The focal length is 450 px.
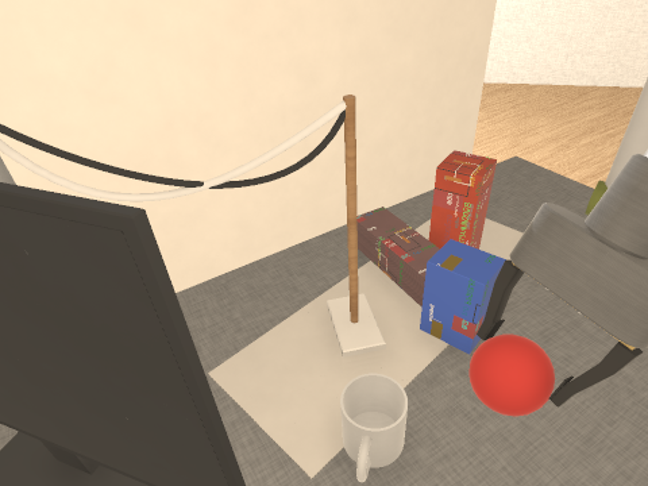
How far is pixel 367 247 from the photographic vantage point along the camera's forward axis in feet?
2.712

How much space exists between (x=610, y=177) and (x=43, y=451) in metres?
0.903

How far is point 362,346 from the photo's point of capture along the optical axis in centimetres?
64.6

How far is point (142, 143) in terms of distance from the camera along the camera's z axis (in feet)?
2.618

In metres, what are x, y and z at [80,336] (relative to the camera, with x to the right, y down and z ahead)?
(-0.153, 0.060, 0.282)

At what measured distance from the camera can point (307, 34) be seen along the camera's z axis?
0.866 m

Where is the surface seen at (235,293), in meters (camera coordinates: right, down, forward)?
(-0.154, 0.090, 0.785)

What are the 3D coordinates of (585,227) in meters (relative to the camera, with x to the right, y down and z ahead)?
(0.223, -0.013, 0.376)

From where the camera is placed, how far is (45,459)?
54.1 centimetres

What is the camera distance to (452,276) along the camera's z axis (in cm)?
58.9

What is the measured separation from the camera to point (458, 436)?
0.539m

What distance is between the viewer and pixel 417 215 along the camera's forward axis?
0.955 meters

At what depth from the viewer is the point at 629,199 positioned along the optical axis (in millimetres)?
341
